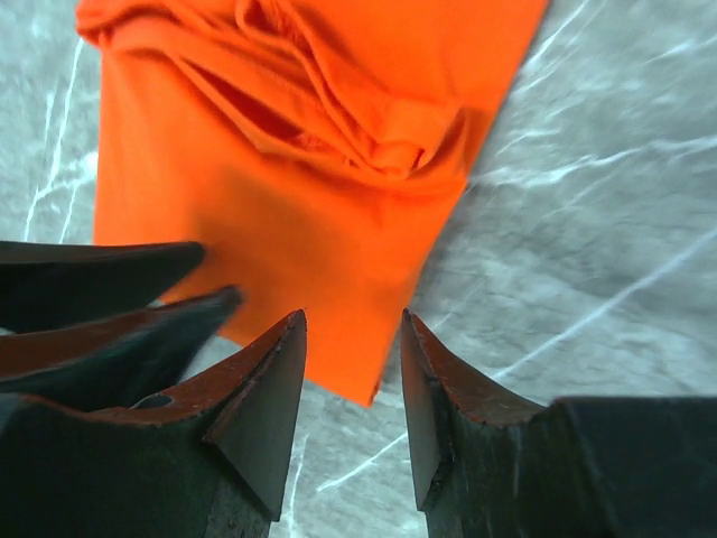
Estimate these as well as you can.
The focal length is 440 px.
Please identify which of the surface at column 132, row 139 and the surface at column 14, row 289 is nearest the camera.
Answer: The surface at column 14, row 289
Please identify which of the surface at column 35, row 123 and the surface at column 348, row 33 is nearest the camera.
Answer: The surface at column 348, row 33
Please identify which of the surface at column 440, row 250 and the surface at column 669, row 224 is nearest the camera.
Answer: The surface at column 669, row 224
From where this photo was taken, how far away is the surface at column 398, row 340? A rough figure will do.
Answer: Approx. 239 mm
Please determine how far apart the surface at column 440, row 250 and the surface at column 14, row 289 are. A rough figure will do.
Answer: Approx. 173 mm
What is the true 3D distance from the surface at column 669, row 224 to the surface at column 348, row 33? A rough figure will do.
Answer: Approx. 149 mm
